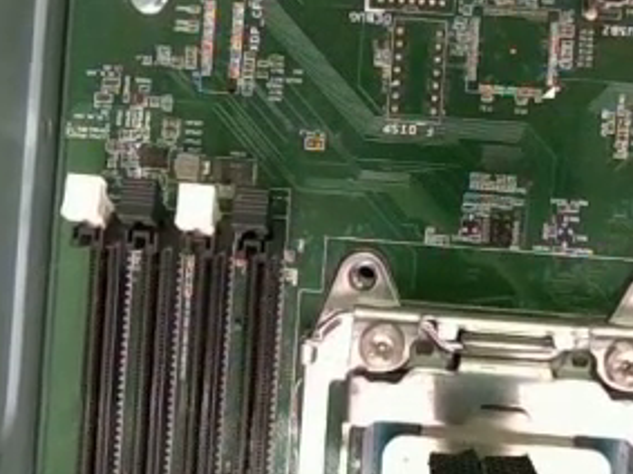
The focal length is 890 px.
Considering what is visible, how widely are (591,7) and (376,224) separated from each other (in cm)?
5.8

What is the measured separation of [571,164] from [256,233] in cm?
6.2

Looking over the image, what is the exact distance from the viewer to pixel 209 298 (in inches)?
6.95

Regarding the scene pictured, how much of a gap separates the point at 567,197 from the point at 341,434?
0.064 metres

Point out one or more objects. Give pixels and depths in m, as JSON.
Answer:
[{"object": "board", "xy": [450, 45], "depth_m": 0.168}]

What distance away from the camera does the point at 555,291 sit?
0.557 ft

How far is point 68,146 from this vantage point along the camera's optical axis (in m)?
0.182

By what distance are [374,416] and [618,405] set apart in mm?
46

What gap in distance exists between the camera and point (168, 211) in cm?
17.2

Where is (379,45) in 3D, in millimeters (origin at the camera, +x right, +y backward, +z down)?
(12, -170, -37)

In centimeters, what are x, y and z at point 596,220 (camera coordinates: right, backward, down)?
(5.4, -16.7, -0.3)

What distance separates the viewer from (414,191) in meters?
0.172

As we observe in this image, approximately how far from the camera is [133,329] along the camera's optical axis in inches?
7.07

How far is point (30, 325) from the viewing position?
18.1 centimetres

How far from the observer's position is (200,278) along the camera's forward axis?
0.575ft
